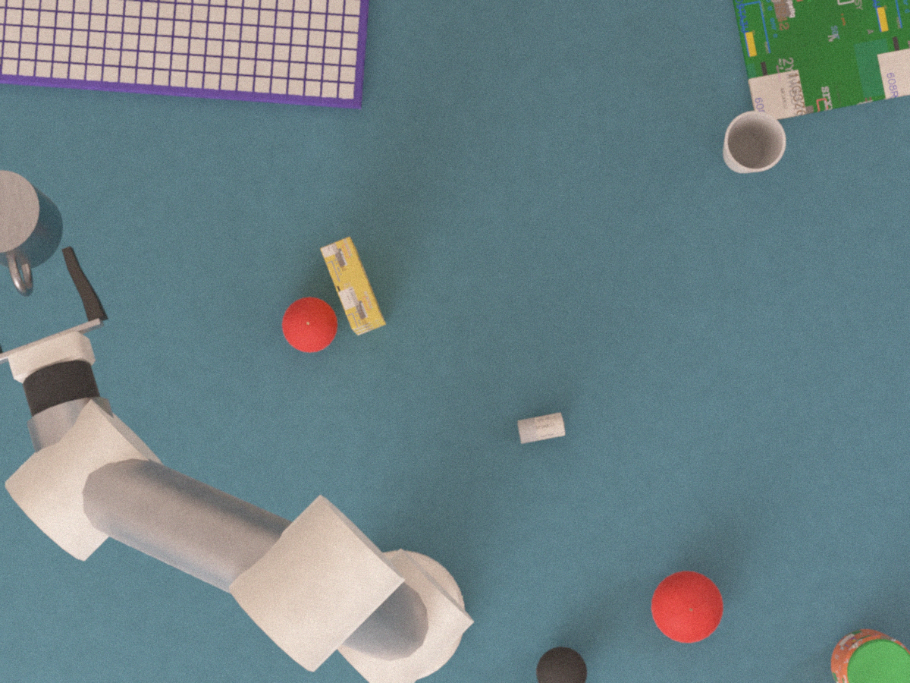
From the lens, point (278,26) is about 2.71 metres away.
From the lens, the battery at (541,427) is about 2.68 metres away.
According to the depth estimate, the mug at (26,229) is 2.39 metres from the camera.
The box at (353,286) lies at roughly 2.55 metres from the camera.
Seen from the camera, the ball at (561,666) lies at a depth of 2.64 metres.
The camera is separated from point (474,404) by 2.71 metres.
